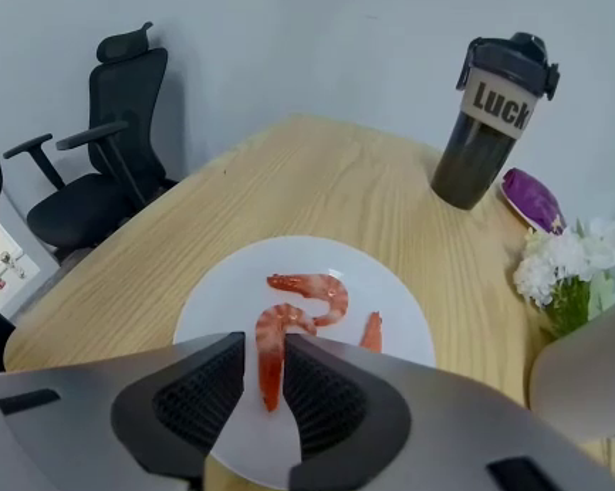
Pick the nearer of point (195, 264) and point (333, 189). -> point (195, 264)
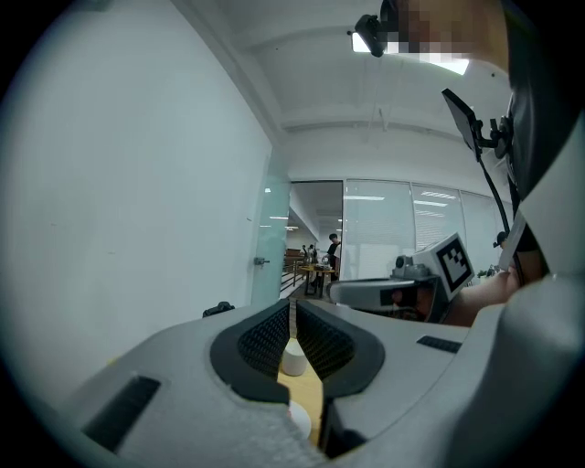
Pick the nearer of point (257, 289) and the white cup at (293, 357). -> white cup at (293, 357)
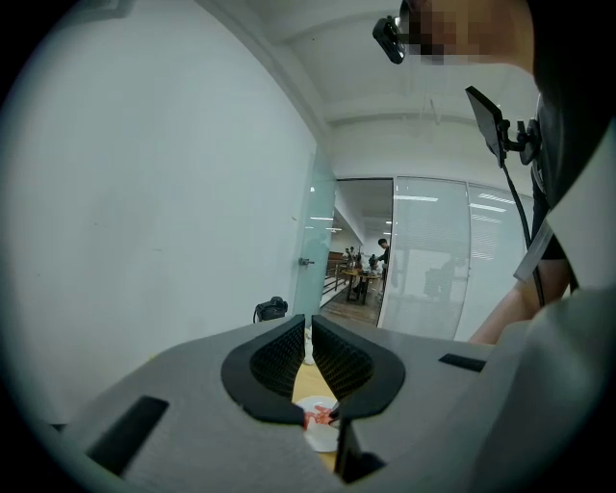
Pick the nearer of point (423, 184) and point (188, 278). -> point (188, 278)
